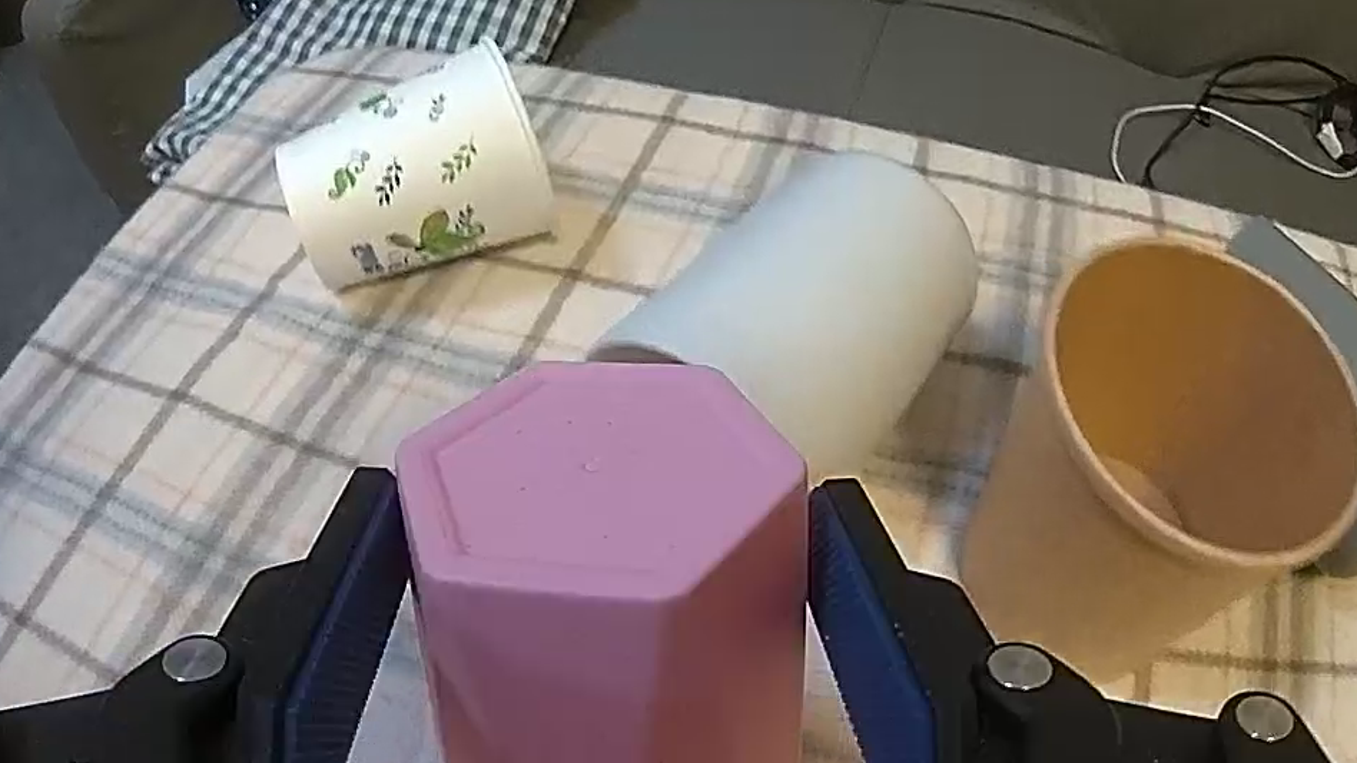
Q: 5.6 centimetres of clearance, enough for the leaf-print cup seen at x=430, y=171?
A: No
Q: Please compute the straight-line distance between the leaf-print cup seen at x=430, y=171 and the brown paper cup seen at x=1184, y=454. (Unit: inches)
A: Approx. 9.3 inches
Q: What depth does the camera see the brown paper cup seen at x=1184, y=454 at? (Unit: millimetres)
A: Approx. 201 millimetres
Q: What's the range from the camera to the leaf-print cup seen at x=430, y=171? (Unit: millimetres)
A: Approx. 265 millimetres
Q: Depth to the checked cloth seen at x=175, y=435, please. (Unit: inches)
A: Approx. 10.1 inches
